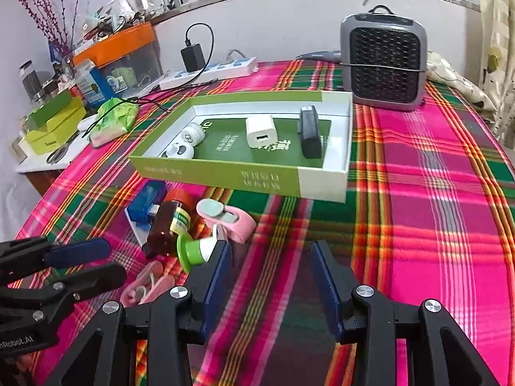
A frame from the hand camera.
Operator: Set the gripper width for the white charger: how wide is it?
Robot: 1.3 inches
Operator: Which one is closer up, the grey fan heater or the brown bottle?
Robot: the brown bottle
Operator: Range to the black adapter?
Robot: 19.0 inches
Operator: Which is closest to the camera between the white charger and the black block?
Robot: the black block
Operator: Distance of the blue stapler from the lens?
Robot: 7.9 inches
